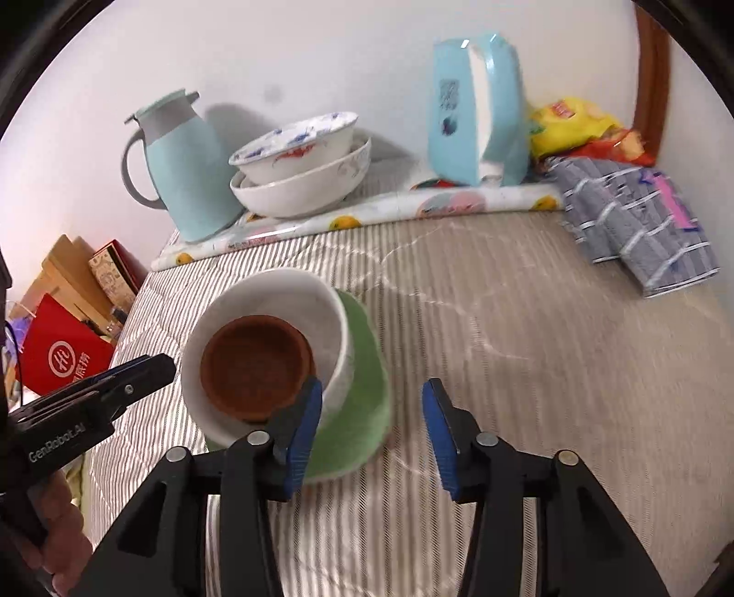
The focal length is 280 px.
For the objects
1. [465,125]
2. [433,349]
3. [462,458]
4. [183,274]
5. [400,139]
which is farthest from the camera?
[400,139]

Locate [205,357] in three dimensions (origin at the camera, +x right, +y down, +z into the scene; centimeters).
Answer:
(-10.5, 2.7, 15.4)

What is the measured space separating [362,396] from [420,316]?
0.316 ft

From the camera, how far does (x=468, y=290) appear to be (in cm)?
24.4

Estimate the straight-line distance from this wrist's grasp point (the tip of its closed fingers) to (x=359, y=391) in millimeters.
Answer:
41

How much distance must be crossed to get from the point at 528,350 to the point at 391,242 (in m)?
0.176

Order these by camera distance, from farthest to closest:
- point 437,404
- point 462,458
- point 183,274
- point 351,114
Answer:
point 183,274, point 351,114, point 437,404, point 462,458

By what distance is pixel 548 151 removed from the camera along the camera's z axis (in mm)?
298

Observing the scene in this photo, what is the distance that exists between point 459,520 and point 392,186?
383 millimetres

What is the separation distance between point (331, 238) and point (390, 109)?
25.1 cm

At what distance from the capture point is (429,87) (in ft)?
1.080

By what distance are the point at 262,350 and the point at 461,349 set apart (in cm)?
14.6

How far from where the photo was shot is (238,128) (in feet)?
1.184

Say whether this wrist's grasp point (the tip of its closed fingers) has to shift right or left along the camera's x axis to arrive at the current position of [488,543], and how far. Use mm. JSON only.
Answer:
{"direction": "right", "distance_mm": 23}

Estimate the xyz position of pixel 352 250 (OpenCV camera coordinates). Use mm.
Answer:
(-22, -68, 299)

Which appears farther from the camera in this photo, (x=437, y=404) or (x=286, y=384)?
(x=286, y=384)

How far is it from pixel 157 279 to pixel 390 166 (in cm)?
41.5

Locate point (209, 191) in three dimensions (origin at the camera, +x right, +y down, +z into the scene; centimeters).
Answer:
(-23.6, -17.6, 33.2)

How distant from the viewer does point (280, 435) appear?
7.9cm

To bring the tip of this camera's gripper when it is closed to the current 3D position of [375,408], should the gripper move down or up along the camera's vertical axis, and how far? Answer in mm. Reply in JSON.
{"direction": "down", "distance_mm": 20}

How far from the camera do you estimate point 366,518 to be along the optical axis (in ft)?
0.495

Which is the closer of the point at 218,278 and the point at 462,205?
the point at 462,205

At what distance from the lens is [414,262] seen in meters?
0.273

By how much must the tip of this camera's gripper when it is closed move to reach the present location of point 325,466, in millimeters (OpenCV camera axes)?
(-28, 50, 13)

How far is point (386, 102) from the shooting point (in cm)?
35.2

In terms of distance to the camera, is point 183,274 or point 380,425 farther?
point 183,274

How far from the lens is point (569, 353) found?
190mm
